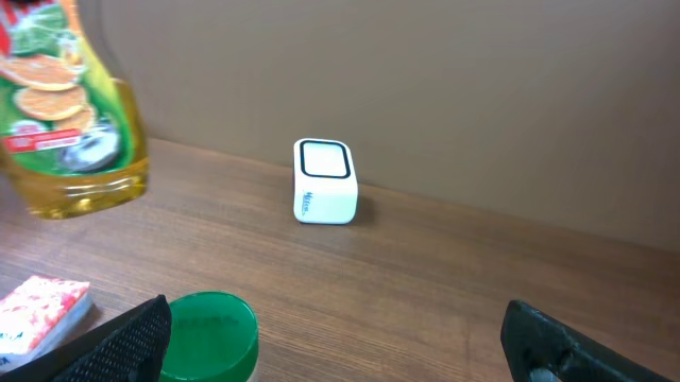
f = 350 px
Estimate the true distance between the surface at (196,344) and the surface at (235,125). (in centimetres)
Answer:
52.0cm
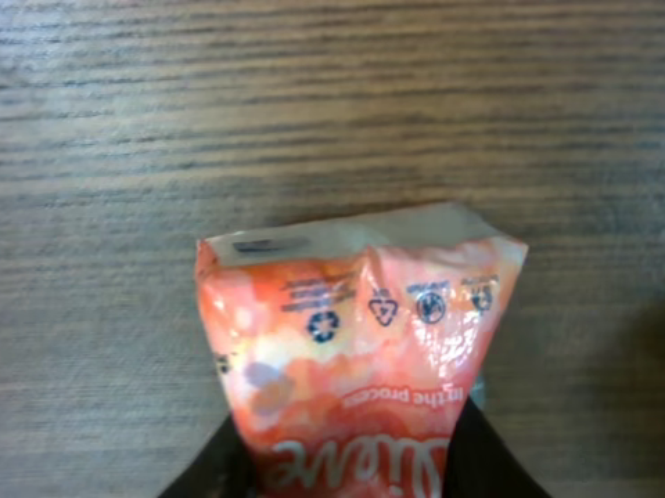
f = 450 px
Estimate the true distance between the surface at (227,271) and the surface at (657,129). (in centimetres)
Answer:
8.9cm
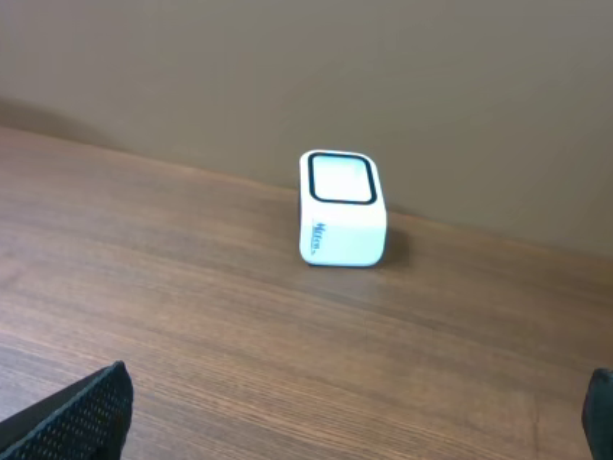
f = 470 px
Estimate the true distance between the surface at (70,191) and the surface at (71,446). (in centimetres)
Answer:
58.0cm
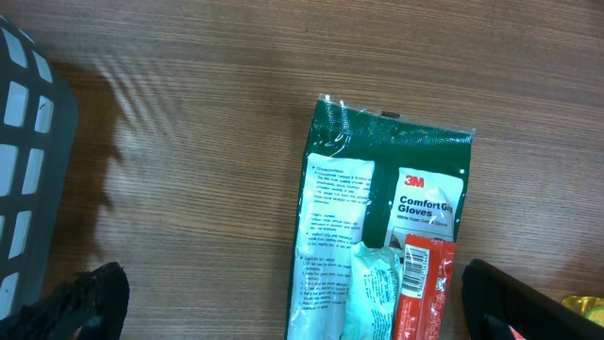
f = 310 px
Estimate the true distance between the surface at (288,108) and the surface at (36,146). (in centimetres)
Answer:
16.7cm
